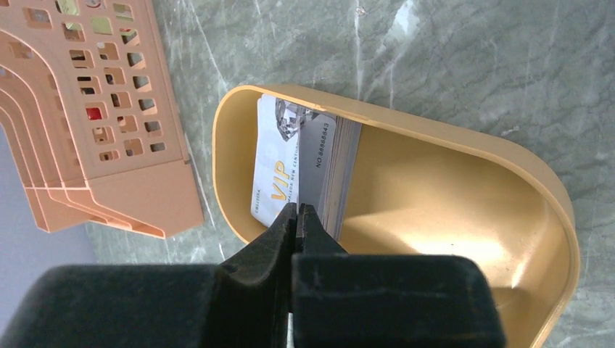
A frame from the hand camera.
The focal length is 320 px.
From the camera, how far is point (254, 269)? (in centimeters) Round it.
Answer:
From where the picture was taken, point (254, 269) is about 7 cm away.
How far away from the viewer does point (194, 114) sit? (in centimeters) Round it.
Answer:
Point (194, 114) is at a depth of 29 cm.
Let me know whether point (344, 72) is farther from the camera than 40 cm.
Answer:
nope
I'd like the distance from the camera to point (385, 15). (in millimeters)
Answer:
Point (385, 15) is at a depth of 158 mm.
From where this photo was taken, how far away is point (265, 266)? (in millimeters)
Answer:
From where the picture was taken, point (265, 266) is about 76 mm away.
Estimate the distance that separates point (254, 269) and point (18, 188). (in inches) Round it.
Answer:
The 3D distance between point (254, 269) and point (18, 188) comes to 30 in.
